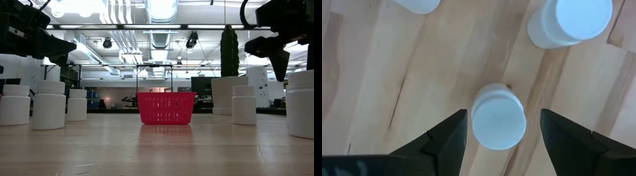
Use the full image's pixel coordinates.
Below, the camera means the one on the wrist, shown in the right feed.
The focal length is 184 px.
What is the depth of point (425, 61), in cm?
17.9
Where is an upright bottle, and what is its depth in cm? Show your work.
Pixel: (498, 121)
Endpoints: (471, 119), (524, 114)
Apparent span = sqrt((524 - 471)^2 + (119 - 114)^2) = 53 px
Actual span ≈ 3.4 cm
Depth = focal length * actual span / apparent span = 184 * 3.4 / 53 = 11.8 cm
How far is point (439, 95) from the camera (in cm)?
18.4
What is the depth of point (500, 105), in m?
0.12
